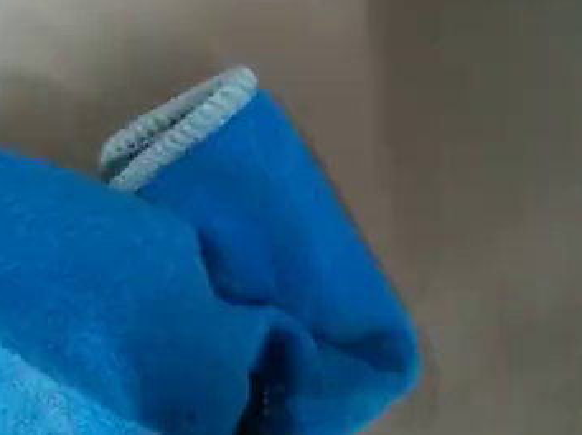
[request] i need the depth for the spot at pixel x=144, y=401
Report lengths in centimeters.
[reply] 13.0
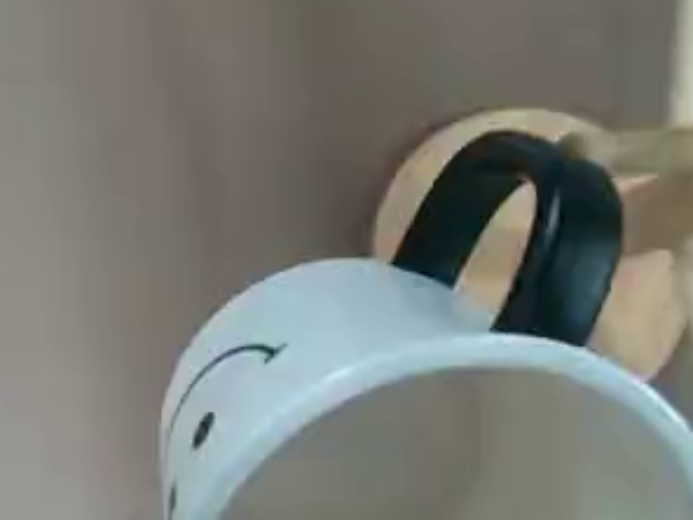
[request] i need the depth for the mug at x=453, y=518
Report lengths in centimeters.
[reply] 20.3
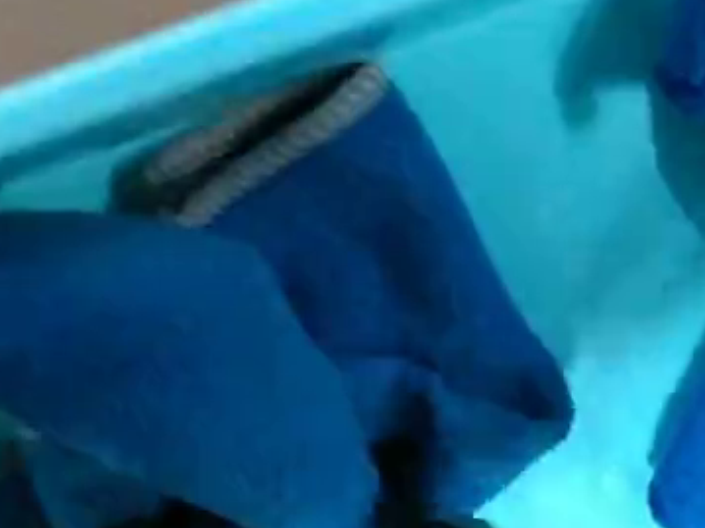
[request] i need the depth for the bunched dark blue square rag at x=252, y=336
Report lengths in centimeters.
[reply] 11.7
